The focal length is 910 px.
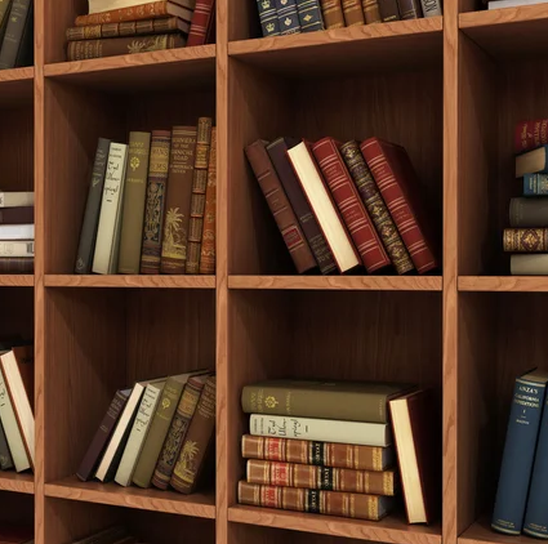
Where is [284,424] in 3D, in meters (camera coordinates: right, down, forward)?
(0.02, 0.27, 1.60)

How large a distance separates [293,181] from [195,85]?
41 centimetres

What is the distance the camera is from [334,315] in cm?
183

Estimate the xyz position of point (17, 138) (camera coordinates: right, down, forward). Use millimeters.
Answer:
(-613, -319, 2184)

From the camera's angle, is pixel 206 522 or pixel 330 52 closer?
pixel 330 52

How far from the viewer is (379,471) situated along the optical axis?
1.51m

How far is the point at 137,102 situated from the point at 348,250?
2.40ft

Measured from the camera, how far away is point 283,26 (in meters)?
1.60

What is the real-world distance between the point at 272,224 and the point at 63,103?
0.49 meters

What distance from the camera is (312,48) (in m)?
1.57

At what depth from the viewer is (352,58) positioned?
165 cm

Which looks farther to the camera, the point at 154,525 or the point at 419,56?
the point at 154,525

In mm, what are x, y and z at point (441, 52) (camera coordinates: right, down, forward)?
(292, -382, 1592)

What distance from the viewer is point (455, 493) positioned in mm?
1429

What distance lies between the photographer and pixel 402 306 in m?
1.77

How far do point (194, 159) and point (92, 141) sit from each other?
313 mm

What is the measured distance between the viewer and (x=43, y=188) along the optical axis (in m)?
1.78

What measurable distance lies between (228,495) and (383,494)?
0.91 feet

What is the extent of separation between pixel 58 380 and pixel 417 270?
2.49 feet

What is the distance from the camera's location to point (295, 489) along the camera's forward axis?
5.18ft

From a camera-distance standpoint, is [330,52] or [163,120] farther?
[163,120]
